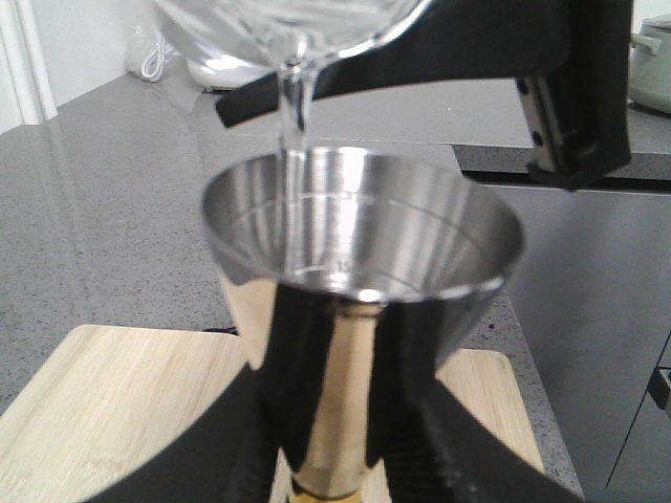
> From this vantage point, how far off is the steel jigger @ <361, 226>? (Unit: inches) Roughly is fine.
Around 4 inches
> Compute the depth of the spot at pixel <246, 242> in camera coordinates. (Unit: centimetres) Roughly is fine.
Around 9 centimetres
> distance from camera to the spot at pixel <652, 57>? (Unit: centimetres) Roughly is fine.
Around 85 centimetres
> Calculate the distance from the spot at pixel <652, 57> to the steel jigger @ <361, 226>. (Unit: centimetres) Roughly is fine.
Around 94 centimetres
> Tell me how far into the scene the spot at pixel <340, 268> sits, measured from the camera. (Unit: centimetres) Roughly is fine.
Around 11 centimetres
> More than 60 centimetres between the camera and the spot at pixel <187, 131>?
Yes
